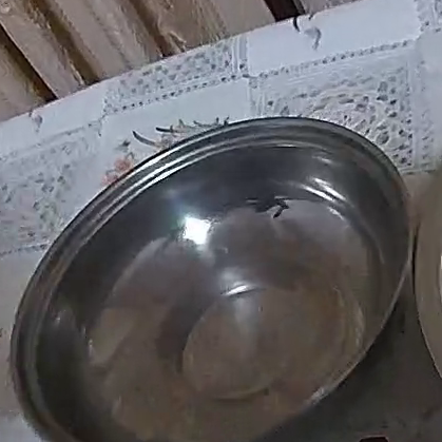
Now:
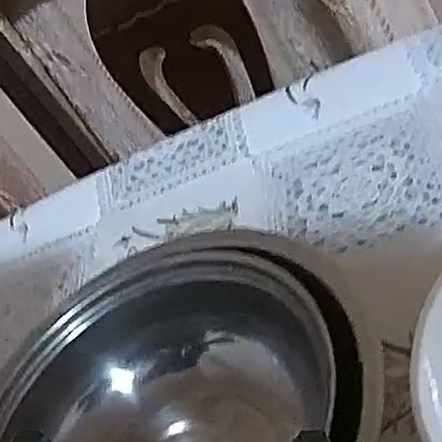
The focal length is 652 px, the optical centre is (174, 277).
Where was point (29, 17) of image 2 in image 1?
out of view
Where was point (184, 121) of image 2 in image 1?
out of view
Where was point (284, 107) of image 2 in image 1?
out of view
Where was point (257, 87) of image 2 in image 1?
out of view
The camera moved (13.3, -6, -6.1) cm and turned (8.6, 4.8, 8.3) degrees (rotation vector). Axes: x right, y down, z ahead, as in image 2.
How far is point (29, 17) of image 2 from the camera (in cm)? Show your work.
Same point in image 1: out of view, so can't triangulate
Estimated depth ≈ 67.2 cm
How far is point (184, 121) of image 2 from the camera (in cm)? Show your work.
Same point in image 1: out of view, so can't triangulate
Estimated depth ≈ 69.6 cm
